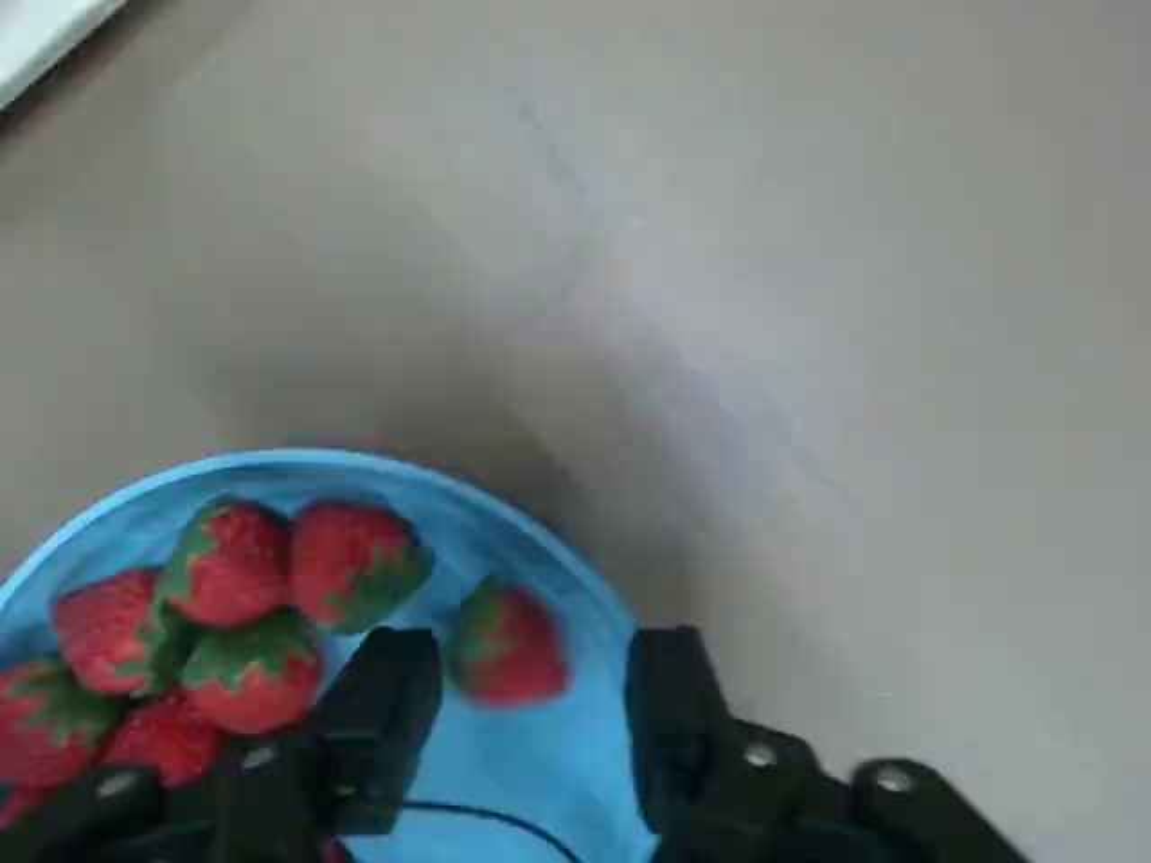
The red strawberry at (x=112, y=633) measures 3 cm across.
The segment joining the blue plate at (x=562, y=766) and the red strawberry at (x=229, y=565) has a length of 11 cm.
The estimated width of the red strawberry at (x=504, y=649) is 3 cm.
